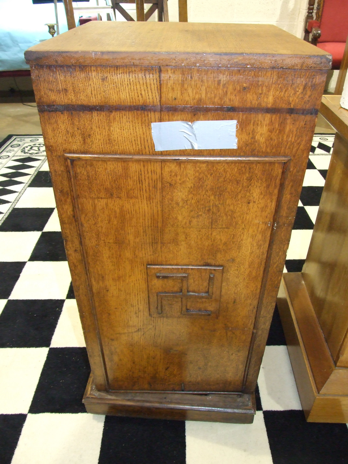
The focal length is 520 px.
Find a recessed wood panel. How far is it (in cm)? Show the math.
Pixel: (174, 236)
Opposite edges: (174, 158), (177, 390)
Apparent span = √((177 − 174)² + (390 − 158)²) = 232 px
Real span ≈ 49.2 cm
Distance = focal length × real span ÷ apparent span = 520 × 49.2 ÷ 232 = 110.3 cm
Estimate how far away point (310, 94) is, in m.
0.920
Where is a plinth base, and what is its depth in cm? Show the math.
Pixel: (171, 404)
Opposite edges: (82, 400), (255, 410)
Apparent span = √((255 − 82)² + (410 − 400)²) = 173 px
Real span ≈ 44.8 cm
Distance = focal length × real span ÷ apparent span = 520 × 44.8 ÷ 173 = 134.7 cm
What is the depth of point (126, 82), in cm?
91.9
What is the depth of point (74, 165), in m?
1.002
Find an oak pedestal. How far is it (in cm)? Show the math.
Pixel: (176, 205)
Opposite edges: (176, 416), (178, 24)
Apparent span = √((178 − 176)² + (416 − 24)²) = 392 px
Real span ≈ 79.5 cm
Distance = focal length × real span ÷ apparent span = 520 × 79.5 ÷ 392 = 105.5 cm
